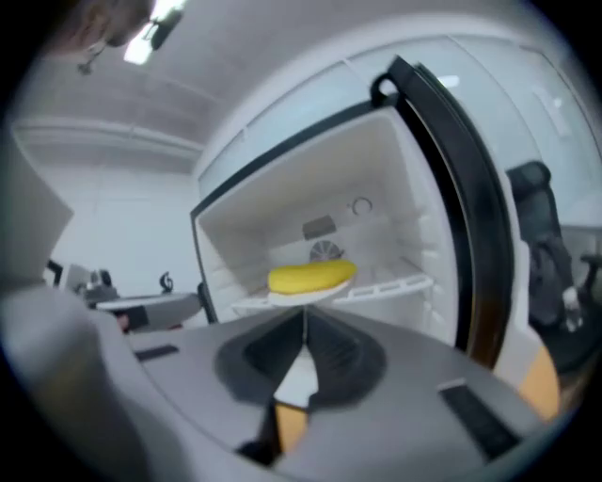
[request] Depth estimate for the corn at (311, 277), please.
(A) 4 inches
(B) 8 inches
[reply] B
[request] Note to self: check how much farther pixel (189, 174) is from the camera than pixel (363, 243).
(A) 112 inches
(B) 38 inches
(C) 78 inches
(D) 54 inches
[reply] D
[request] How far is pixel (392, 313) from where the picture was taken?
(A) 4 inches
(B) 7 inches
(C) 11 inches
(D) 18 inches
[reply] C
